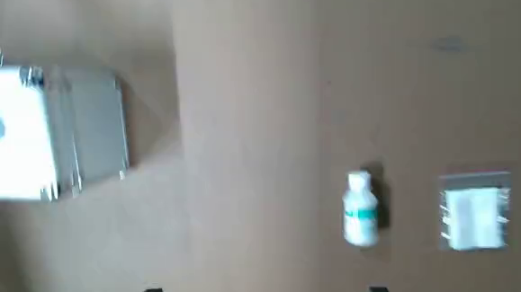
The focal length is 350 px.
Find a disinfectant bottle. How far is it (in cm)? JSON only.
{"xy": [361, 203], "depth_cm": 48.4}
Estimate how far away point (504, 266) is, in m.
0.510
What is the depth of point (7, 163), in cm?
42.3
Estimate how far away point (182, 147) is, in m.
0.555
